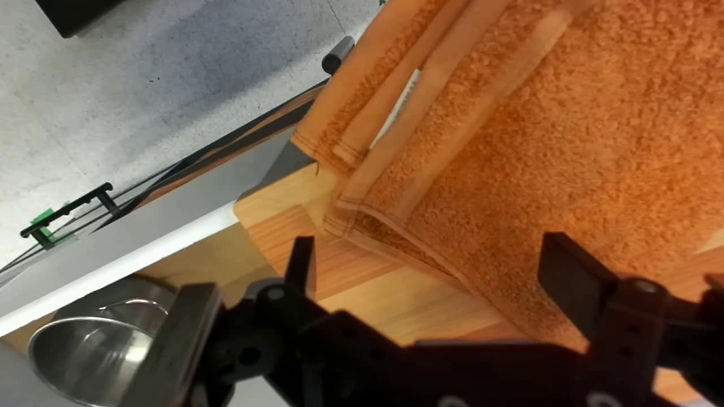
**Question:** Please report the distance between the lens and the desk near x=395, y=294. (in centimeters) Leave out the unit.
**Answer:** 24.4

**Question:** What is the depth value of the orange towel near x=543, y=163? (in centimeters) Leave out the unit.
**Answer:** 18.9

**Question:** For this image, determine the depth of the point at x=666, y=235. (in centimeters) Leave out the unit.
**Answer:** 19.6

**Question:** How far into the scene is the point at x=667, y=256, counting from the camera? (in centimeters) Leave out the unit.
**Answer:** 20.0

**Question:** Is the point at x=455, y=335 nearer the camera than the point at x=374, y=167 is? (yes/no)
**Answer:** no

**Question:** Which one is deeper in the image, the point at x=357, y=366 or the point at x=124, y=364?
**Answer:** point at x=124, y=364

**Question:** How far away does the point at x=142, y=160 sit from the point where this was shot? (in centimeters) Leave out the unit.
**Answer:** 84.4

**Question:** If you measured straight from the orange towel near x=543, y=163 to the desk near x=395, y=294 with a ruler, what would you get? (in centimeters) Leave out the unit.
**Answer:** 11.0

